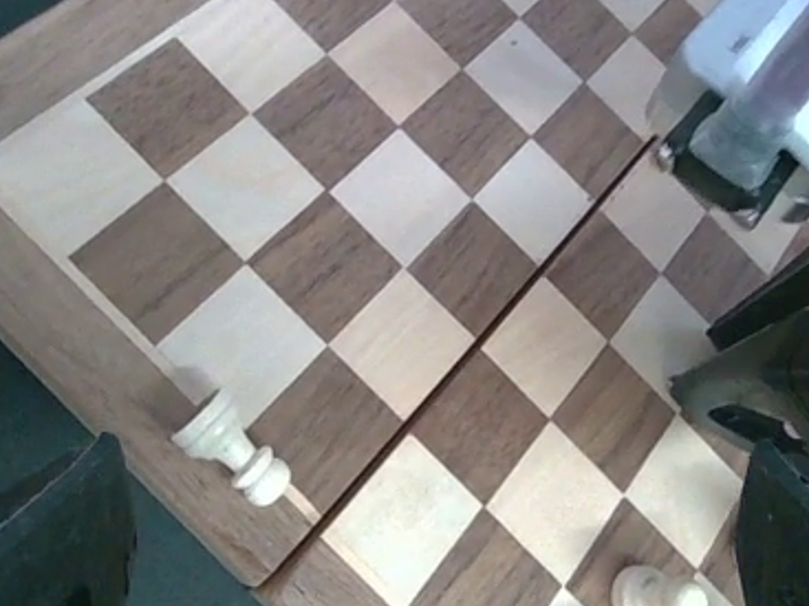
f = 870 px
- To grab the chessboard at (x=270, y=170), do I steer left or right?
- left
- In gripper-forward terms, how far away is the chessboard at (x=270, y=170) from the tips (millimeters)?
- 141 millimetres
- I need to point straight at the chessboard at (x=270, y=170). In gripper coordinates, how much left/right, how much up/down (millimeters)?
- 47 millimetres left; 23 millimetres down
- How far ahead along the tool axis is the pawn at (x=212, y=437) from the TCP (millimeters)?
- 81 millimetres
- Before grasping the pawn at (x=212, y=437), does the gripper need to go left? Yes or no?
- yes
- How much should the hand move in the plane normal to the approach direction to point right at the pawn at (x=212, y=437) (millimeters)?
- 52 millimetres left; 62 millimetres down
